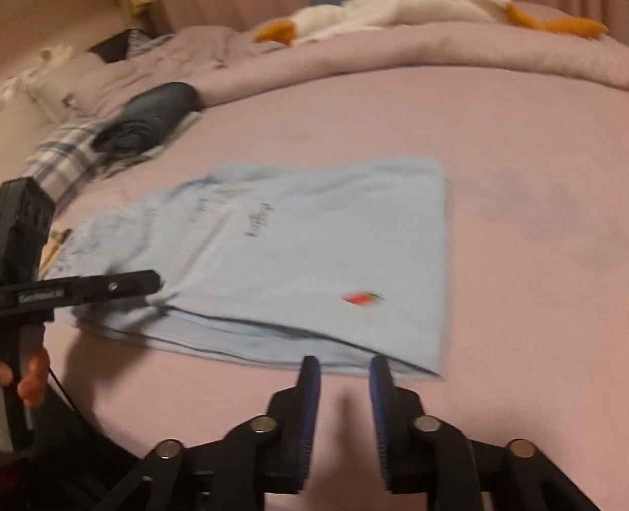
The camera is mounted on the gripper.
How far is pixel (275, 507) from where the picture was taken in cm? Answer: 13.1
Which lies at the greater depth: pixel (114, 337) or pixel (281, 100)? Answer: pixel (281, 100)
Which of pixel (186, 113) and pixel (153, 344) is at the greater distance from the camera? Answer: pixel (186, 113)
Which object, pixel (597, 230) or pixel (297, 419), has more distance to the camera? Answer: pixel (597, 230)
